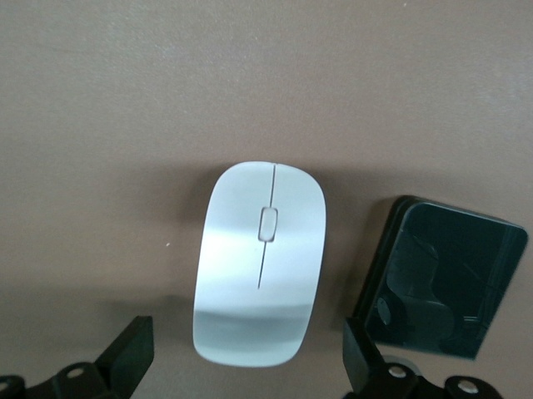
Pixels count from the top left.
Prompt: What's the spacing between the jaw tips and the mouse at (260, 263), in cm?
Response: 3.4

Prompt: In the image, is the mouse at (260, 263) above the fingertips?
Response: yes

